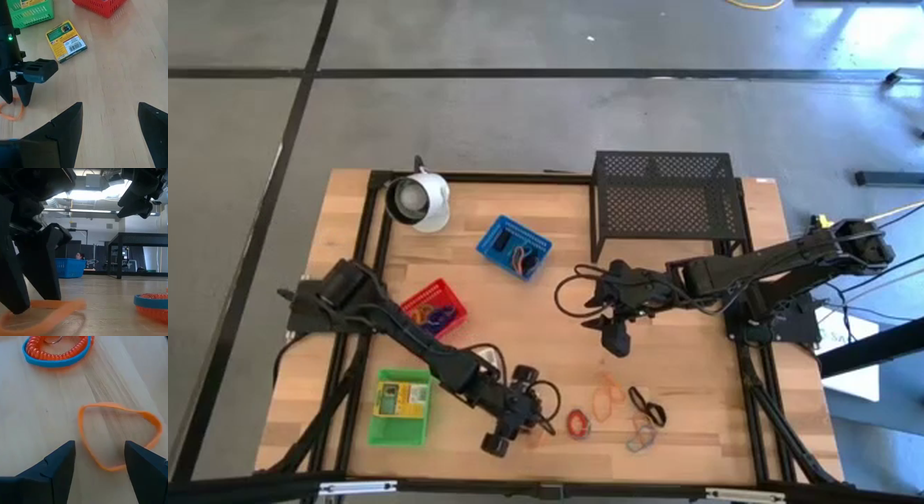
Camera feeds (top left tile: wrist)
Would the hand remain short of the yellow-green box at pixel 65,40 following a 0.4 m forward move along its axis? no
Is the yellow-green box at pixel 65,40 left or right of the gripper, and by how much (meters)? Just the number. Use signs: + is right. -0.088
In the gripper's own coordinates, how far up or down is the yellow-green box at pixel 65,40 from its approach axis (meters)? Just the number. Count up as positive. 0.026
